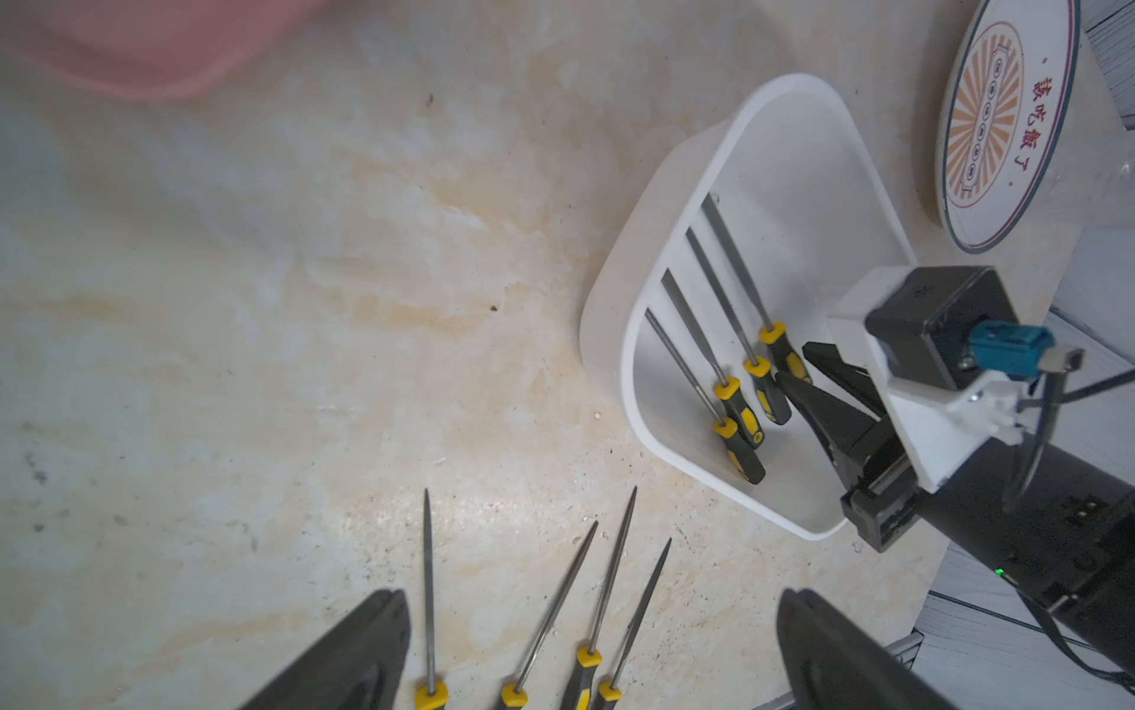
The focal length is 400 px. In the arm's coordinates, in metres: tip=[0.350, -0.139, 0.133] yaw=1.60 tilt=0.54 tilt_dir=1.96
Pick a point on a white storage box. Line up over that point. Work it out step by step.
White storage box: pixel (782, 164)
Going straight down, the gripper lands at: (459, 416)
Error right in the image ~ 0.162 m
Error up in the image ~ 0.111 m
Image right, in the arm's axes = (cos(yaw), sin(yaw)) = (cos(1.60), sin(1.60)) = (-0.029, 1.000)
Image up, in the arm's axes = (-sin(yaw), cos(yaw)) = (-1.000, -0.029)
Move = error right * image right + error up * image up = 0.162 * (-0.029, 1.000) + 0.111 * (-1.000, -0.029) = (-0.116, 0.159) m
Goal = tip + move = (0.350, -0.139) + (-0.116, 0.159) = (0.234, 0.020) m
Distance to move = sqrt((-0.116)**2 + 0.159**2) = 0.197 m
Lined up to begin with (within 0.02 m)? 0.197 >= 0.02, so no
